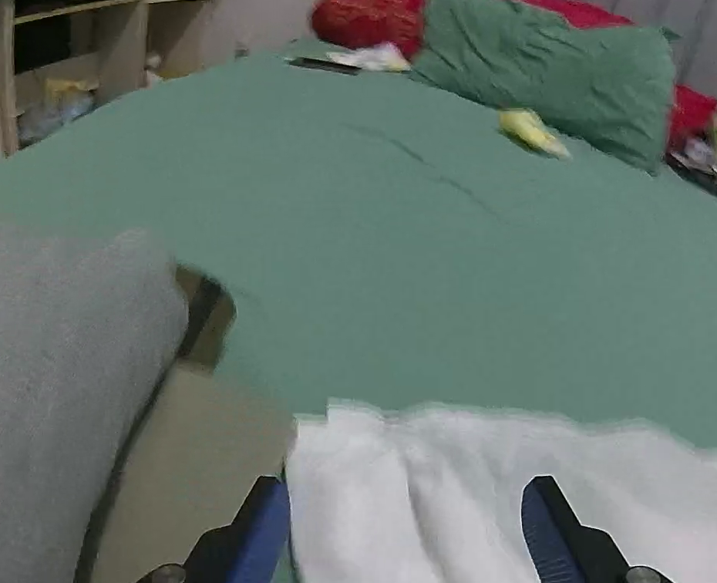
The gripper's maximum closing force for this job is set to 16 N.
Operator: Compute the depth of the green pillow at (550, 64) in camera coordinates.
Robot: 0.923 m
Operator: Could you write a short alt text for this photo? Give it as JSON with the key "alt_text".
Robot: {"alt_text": "A gripper's two fingers over white fabric on a bed with a green sheet, with pillows at the far end."}
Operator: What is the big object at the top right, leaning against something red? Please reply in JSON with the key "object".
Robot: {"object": "green pillow"}
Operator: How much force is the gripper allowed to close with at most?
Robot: 16 N
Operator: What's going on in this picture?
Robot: A gripper with two dark-and-blue fingers hovers by a piece of white fabric on a green-covered bed, with green and red pillows at the far end and open shelves in the background.
